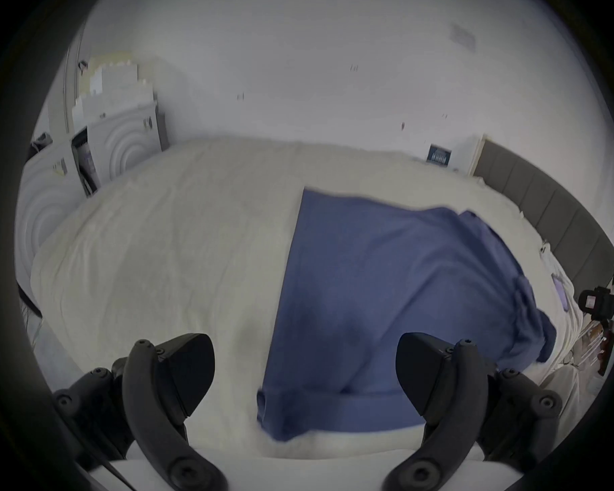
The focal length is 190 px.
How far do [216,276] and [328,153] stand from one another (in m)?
0.694

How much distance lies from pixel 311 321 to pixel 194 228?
28.1 cm

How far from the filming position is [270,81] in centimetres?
79.7

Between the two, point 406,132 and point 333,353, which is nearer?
point 333,353

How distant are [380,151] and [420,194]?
1.788 ft

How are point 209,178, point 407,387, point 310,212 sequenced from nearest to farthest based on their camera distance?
point 407,387 < point 310,212 < point 209,178

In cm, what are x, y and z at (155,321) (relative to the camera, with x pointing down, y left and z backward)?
(10.5, 20.7, -19.3)

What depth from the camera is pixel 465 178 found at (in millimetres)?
823

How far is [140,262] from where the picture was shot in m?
0.258

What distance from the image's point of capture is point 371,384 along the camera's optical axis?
169 mm

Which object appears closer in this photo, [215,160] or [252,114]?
[215,160]

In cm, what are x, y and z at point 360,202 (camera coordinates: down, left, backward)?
(-10.2, -12.8, -43.4)

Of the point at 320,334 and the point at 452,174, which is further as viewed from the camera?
the point at 452,174

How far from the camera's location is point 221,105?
2.910 ft

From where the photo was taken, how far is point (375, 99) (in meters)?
0.817

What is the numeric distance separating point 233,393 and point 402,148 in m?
1.311

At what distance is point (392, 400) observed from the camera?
152 mm

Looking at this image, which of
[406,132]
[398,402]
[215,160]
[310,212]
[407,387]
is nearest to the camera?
[407,387]

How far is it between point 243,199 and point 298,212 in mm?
134

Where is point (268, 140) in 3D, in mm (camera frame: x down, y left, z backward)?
(-577, 207, -928)

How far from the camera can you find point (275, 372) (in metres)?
0.176

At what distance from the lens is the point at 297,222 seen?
1.190 feet

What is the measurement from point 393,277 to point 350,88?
1052mm
